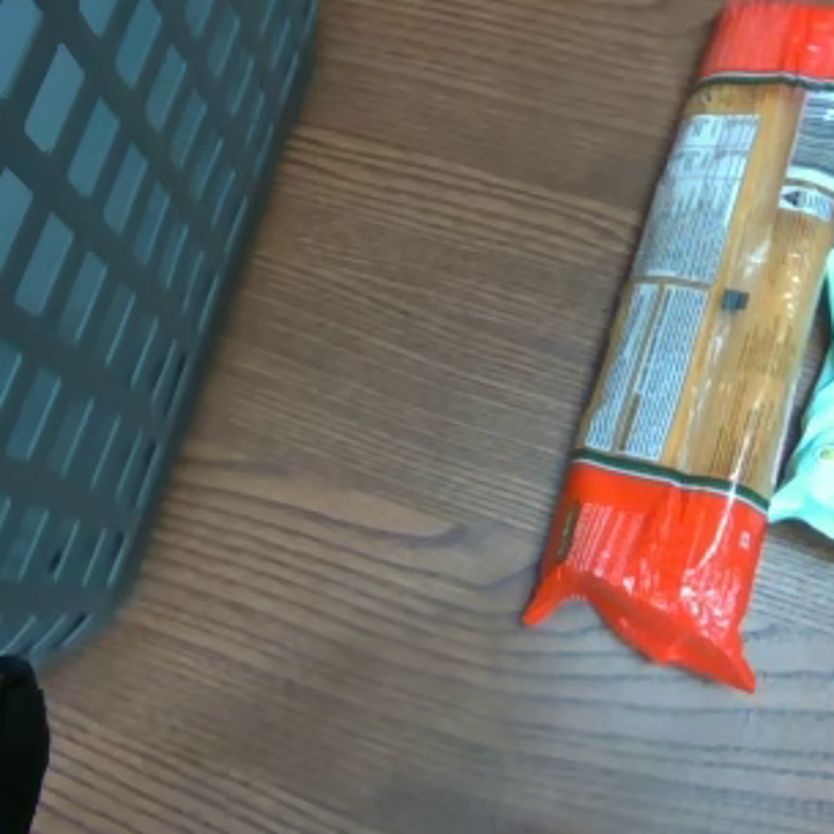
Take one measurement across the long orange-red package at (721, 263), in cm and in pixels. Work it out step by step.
Real span: about 28.4 cm
Edges: (640, 647), (778, 0)
Span in pixels = sqrt((778 - 640)^2 + (647 - 0)^2) = 662 px
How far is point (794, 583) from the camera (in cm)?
35.5
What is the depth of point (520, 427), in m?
0.380
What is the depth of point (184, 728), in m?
0.354
